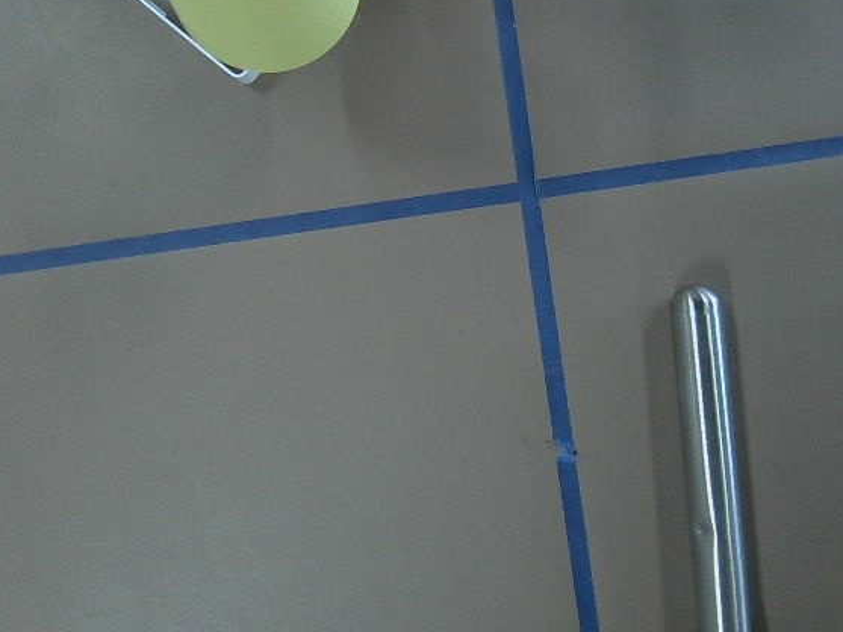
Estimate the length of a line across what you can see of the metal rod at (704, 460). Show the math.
Physical size ≈ 2.4 cm
Edges: (686, 462), (736, 458)
Size in the image = sqrt((736 - 686)^2 + (462 - 458)^2) = 50 px
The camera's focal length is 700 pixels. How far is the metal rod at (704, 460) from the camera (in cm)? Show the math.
Distance = focal length * physical size / size in the image = 700 * 2.4 / 50 = 33.6 cm
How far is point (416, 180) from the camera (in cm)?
35.9
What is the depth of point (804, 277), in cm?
35.6
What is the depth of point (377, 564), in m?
0.365
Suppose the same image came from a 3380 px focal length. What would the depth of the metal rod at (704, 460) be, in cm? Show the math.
Distance = focal length * physical size / size in the image = 3380 * 2.4 / 50 = 162.2 cm
